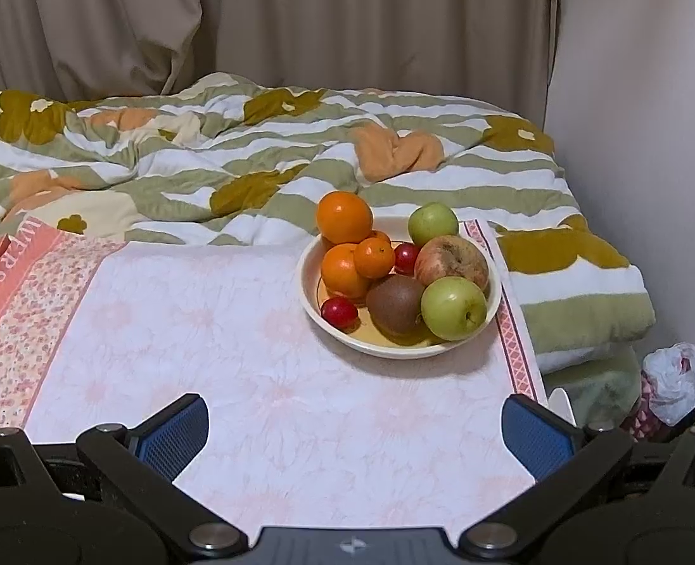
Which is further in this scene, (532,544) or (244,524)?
(244,524)

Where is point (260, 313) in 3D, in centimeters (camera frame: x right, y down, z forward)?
(-8.7, 3.1, 46.8)

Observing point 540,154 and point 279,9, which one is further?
point 279,9

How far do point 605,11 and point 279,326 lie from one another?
3.673 ft

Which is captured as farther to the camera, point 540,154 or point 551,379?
point 540,154

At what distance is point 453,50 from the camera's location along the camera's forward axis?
4.656 feet

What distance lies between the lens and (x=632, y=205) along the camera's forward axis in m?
0.942

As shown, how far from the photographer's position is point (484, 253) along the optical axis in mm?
483

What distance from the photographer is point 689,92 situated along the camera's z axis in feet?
2.220

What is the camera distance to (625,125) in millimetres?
933

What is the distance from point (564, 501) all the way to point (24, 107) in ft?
4.749

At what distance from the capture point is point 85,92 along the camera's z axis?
1.355 m

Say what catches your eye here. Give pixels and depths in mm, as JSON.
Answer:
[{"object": "brown kiwi", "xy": [395, 303], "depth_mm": 416}, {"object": "pale floral cloth", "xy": [249, 354], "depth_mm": 430}, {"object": "cream bowl", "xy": [344, 335], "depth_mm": 401}, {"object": "striped flowered blanket", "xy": [230, 164], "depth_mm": 1054}]

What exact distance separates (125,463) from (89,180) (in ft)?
3.653

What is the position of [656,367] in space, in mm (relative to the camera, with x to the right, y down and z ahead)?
(570, 155, 729)

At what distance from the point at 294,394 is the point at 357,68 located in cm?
134.3

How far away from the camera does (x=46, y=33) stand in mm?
1183

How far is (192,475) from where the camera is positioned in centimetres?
33.7
